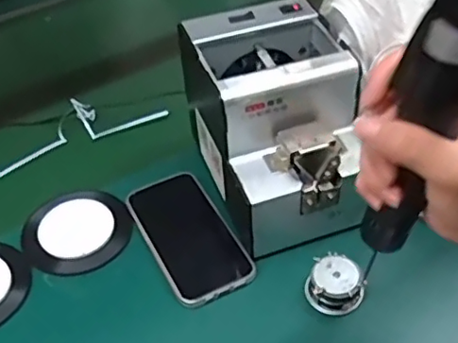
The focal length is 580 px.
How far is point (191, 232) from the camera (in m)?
0.542
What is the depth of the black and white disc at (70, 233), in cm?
54.8
